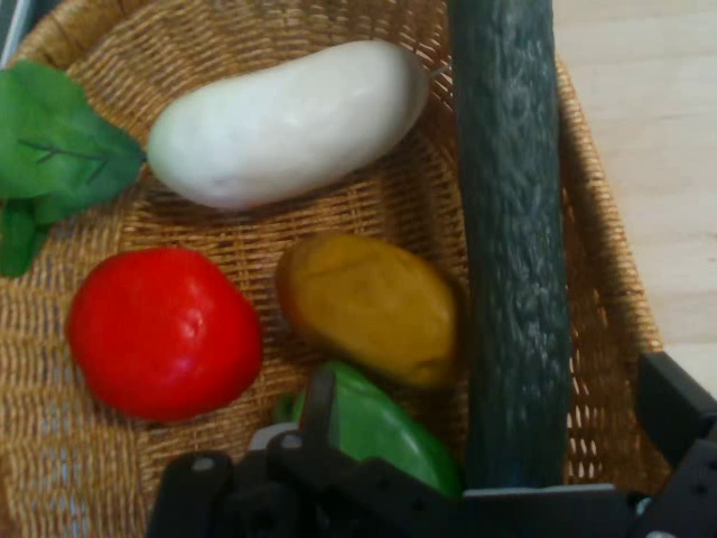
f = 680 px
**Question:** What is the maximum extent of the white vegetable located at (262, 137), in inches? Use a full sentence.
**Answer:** The physical length of the white vegetable located at (262, 137) comes to roughly 5.0 inches.

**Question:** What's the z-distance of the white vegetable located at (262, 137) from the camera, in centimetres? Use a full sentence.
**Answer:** Looking through the camera, the white vegetable located at (262, 137) is about 28.4 centimetres away.

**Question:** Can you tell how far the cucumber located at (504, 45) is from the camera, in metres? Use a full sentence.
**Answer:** Along the camera's viewing axis, the cucumber located at (504, 45) is 0.227 metres out.

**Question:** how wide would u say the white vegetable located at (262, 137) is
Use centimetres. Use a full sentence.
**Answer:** The white vegetable located at (262, 137) is approximately 5.5 centimetres in width.

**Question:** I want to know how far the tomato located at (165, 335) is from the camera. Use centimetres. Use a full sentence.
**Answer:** The z-distance from the camera to the tomato located at (165, 335) is 25.9 centimetres.

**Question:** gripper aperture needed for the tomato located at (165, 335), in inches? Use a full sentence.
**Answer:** The tomato located at (165, 335) has a width of 2.8 inches.

